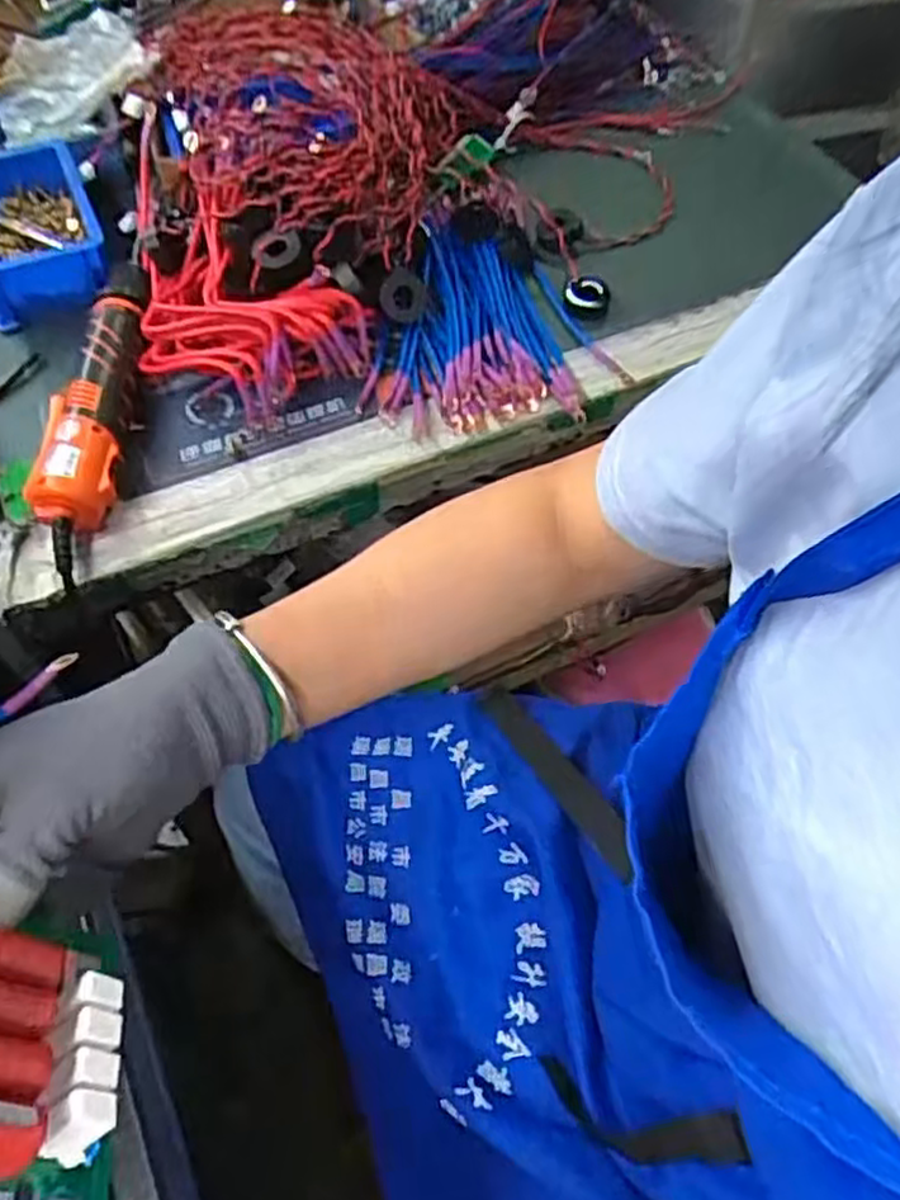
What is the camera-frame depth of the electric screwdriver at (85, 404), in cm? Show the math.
Edges: (136, 264), (59, 521)
Physical size across the view ≈ 18.2 cm
Apparent size = √((136 - 59)² + (521 - 264)²) = 268 px
Focal length ≈ 880 px
Depth = focal length · physical size / apparent size = 880 · 18.2 / 268 = 59.8 cm
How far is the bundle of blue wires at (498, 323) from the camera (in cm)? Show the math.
Edges: (365, 381), (631, 381)
Physical size across the view ≈ 19.9 cm
Apparent size = 631 - 365 = 266 px
Depth = focal length · physical size / apparent size = 880 · 19.9 / 266 = 65.8 cm
